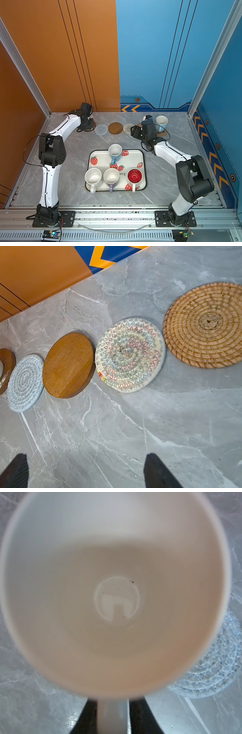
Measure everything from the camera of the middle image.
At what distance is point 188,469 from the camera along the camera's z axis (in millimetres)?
216

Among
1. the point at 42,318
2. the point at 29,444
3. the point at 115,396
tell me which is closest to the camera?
the point at 115,396

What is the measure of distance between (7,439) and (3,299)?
1.073 ft

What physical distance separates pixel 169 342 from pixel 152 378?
0.166 feet

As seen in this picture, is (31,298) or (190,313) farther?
(31,298)

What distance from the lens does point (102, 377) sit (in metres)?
0.283

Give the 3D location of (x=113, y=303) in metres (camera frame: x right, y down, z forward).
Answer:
(-0.015, -0.104, 0.329)

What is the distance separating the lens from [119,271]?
349 mm

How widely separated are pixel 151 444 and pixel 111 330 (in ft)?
0.527

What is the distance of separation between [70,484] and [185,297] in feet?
0.932

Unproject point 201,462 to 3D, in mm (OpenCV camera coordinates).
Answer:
(77, 89, 214)

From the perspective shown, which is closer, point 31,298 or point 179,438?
point 179,438

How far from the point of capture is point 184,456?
0.221 metres

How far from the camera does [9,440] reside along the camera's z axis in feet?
1.076

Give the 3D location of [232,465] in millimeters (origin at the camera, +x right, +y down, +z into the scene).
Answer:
(101, 85, 205)

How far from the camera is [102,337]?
0.304 m

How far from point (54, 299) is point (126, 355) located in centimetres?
24.2

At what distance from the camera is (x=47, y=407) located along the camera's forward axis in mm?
316

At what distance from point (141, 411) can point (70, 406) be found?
0.373ft

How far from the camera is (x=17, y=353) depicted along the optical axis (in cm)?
40.1

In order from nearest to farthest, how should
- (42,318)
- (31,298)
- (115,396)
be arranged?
(115,396) → (42,318) → (31,298)

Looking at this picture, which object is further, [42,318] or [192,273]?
[42,318]

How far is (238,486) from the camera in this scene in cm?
19.9
